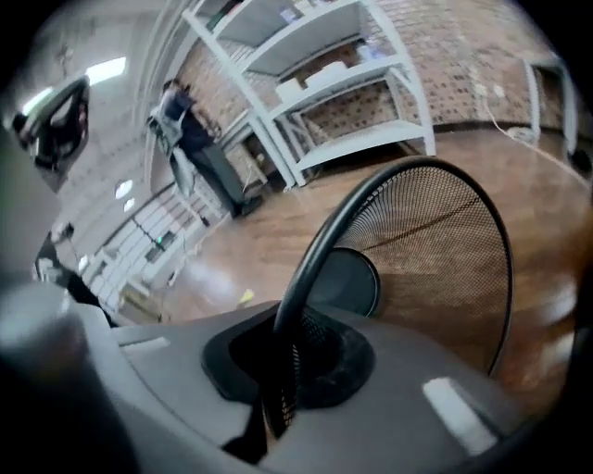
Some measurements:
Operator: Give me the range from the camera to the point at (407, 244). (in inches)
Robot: 13.5 inches.
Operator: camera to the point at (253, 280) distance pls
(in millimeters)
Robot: 557 millimeters.
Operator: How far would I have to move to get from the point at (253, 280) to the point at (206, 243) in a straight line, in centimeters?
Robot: 96.6 centimeters.
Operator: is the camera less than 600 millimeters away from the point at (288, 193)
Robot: No.
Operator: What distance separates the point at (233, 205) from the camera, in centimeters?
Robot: 130.1 centimeters.
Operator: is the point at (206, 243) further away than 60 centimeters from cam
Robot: Yes.
